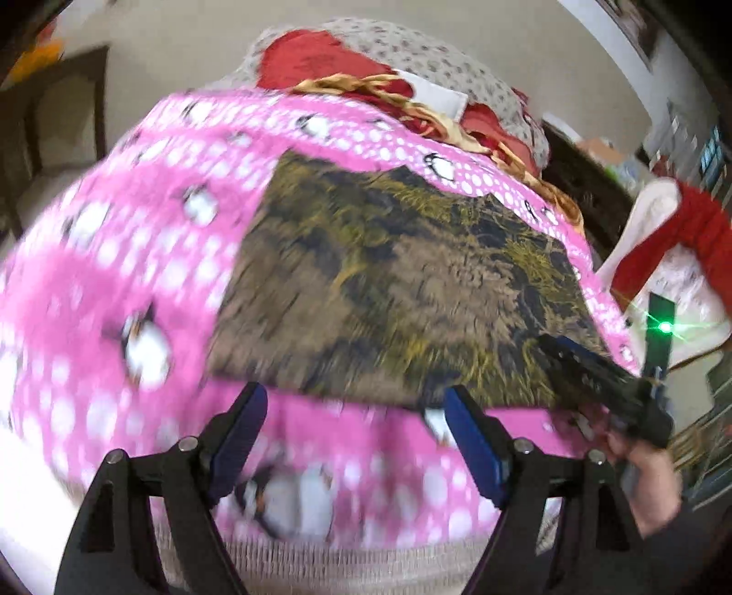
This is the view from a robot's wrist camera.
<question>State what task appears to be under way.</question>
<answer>Someone seems to be using hand-held grippers to spread out or fold a patterned cloth on a bed.</answer>
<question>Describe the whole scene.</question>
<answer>A bed in a room is covered with a pink penguin-print bedspread, and a dark cloth with a brown and yellow floral pattern is laid over it. Red and patterned pillows or fabrics are piled at the far end. Black gripper jaws show at the bottom, and at the right a hand holds another black device with a green light.</answer>
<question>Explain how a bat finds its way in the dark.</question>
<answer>Many bats use echolocation, making high-pitched calls and listening for the echoes.</answer>
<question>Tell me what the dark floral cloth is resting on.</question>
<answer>The dark floral cloth is lying on a pink bedspread with penguins and white dots.</answer>
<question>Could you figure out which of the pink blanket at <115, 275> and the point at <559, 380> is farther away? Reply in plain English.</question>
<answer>I'd go with the point at <559, 380>.</answer>
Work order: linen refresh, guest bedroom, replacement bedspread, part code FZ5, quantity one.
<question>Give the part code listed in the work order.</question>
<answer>FZ5</answer>
